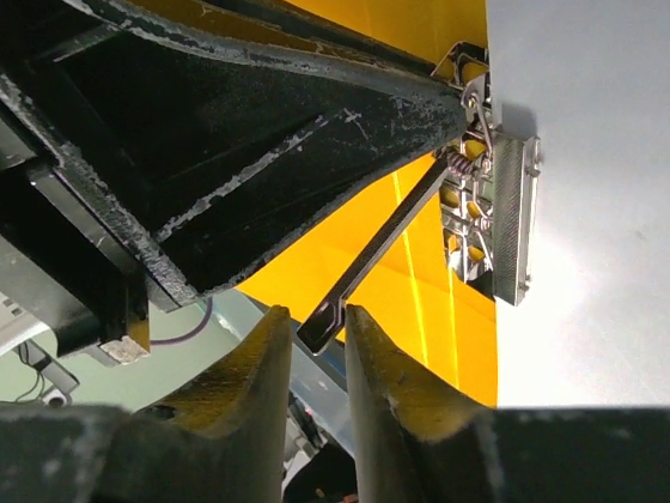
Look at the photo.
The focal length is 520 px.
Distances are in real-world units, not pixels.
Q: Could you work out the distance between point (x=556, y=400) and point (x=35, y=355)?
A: Going straight from point (x=556, y=400) to point (x=35, y=355) covers 93.4cm.
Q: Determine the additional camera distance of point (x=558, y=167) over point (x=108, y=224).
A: From the camera, point (x=558, y=167) is more distant than point (x=108, y=224) by 2.6cm.
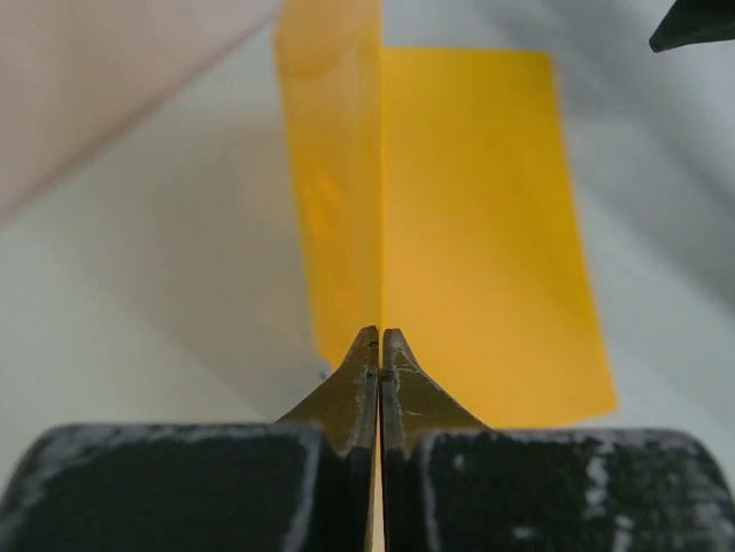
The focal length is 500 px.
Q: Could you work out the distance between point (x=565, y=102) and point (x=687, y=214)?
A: Going straight from point (x=565, y=102) to point (x=687, y=214) covers 16.4cm.
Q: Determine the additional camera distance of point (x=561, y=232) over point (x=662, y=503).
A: From the camera, point (x=561, y=232) is more distant than point (x=662, y=503) by 41.8cm.
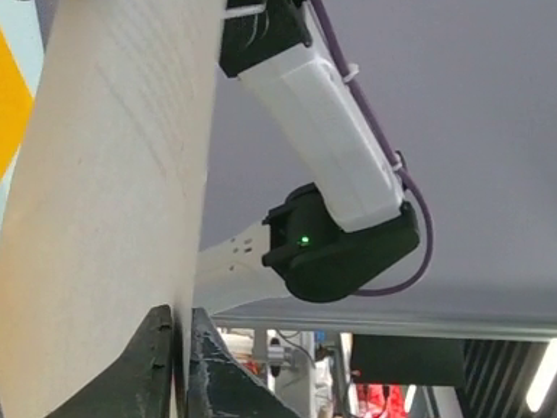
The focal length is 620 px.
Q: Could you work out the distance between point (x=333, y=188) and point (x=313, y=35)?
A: Going straight from point (x=333, y=188) to point (x=313, y=35) covers 12.3cm.
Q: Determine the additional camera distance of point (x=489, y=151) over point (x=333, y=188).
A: From the camera, point (x=489, y=151) is more distant than point (x=333, y=188) by 43.8cm.
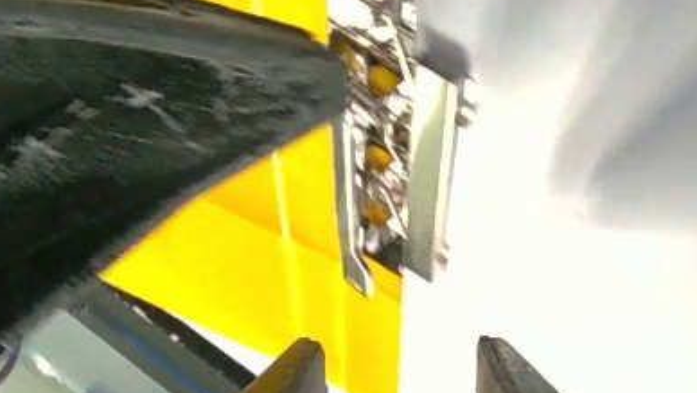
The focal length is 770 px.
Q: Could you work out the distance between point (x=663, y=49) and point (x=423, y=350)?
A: Going straight from point (x=663, y=49) to point (x=423, y=350) covers 13.4cm.
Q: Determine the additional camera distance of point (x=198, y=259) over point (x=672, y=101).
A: From the camera, point (x=198, y=259) is more distant than point (x=672, y=101) by 16.1cm.
